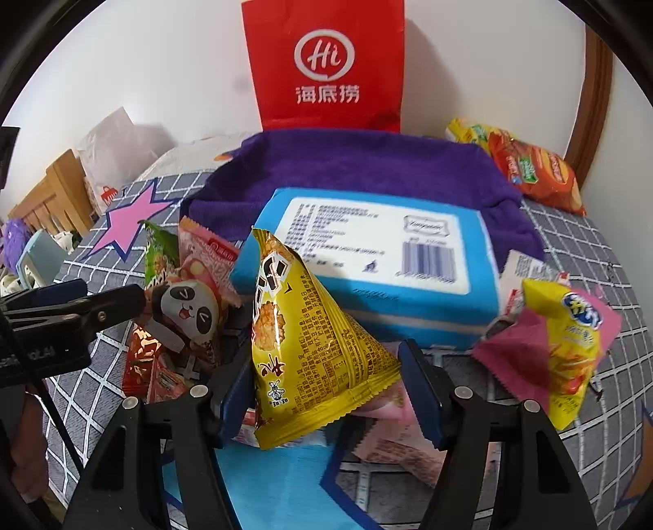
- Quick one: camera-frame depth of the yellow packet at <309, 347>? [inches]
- 3.6 inches.
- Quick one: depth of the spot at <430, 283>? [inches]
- 4.8 inches.
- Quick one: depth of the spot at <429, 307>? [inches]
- 4.7 inches.
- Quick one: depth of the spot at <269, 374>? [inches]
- 3.4 inches.
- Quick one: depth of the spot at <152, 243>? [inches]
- 6.6 inches.
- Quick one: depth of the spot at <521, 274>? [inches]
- 6.5 inches.
